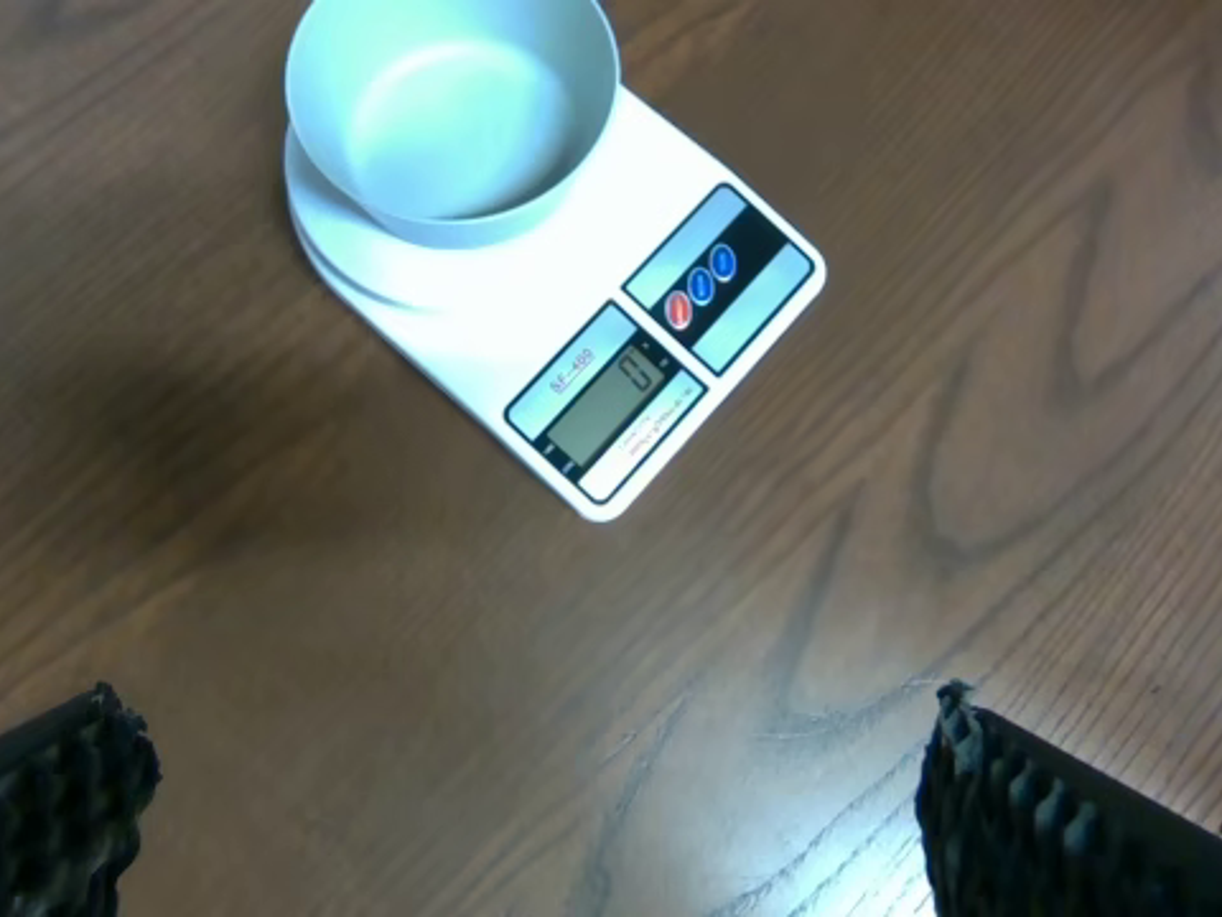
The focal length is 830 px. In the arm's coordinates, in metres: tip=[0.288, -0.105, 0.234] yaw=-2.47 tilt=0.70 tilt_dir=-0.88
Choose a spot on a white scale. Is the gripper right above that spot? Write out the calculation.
White scale: at (589, 329)
Going straight down, the gripper lands at: (545, 691)
Error right in the image ≈ 0.016 m
Error up in the image ≈ 0.144 m
Image right, in the arm's axes = (cos(yaw), sin(yaw)) = (cos(-2.47), sin(-2.47)) = (-0.783, -0.622)
Image up, in the arm's axes = (-sin(yaw), cos(yaw)) = (0.622, -0.783)
Move = error right * image right + error up * image up = 0.016 * (-0.783, -0.622) + 0.144 * (0.622, -0.783) = (0.077, -0.123) m
New position = tip + move = (0.288, -0.105) + (0.077, -0.123) = (0.365, -0.228) m
Length of the move = sqrt(0.077^2 + (-0.123)^2) = 0.145 m
Lined up (within 0.02 m)? 0.145 >= 0.02, so no
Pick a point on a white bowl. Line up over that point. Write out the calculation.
White bowl: at (451, 92)
Going straight down, the gripper lands at: (545, 691)
Error right in the image ≈ -0.042 m
Error up in the image ≈ 0.240 m
Image right, in the arm's axes = (cos(yaw), sin(yaw)) = (cos(-2.47), sin(-2.47)) = (-0.783, -0.622)
Image up, in the arm's axes = (-sin(yaw), cos(yaw)) = (0.622, -0.783)
Move = error right * image right + error up * image up = -0.042 * (-0.783, -0.622) + 0.240 * (0.622, -0.783) = (0.182, -0.162) m
New position = tip + move = (0.288, -0.105) + (0.182, -0.162) = (0.470, -0.267) m
Length of the move = sqrt(0.182^2 + (-0.162)^2) = 0.244 m
Lined up before moving (within 0.02 m)? 0.244 >= 0.02, so no
